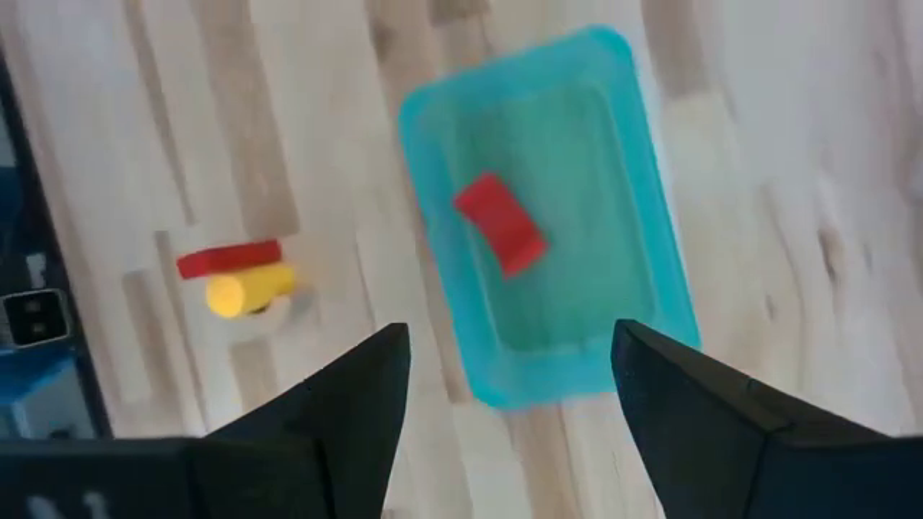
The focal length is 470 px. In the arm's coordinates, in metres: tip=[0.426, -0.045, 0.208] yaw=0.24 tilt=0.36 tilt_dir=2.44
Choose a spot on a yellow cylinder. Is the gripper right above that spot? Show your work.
Yellow cylinder: pixel (241, 290)
Where the gripper would land: (552, 267)
Gap right in the picture ≈ -0.192 m
Gap up in the picture ≈ -0.015 m
Picture right, in the arm's axes = (cos(yaw), sin(yaw)) = (cos(0.24), sin(0.24)) = (0.971, 0.238)
Picture up, in the arm's axes = (-sin(yaw), cos(yaw)) = (-0.238, 0.971)
Move = gap right × picture right + gap up × picture up = -0.192 × (0.971, 0.238) + (-0.015) × (-0.238, 0.971) = (-0.183, -0.060) m
New position = tip + move = (0.426, -0.045) + (-0.183, -0.060) = (0.243, -0.105) m
Distance to move = √((-0.183)² + (-0.060)²) = 0.193 m
Lined up (within 0.02 m)? 0.193 ≥ 0.02, so no
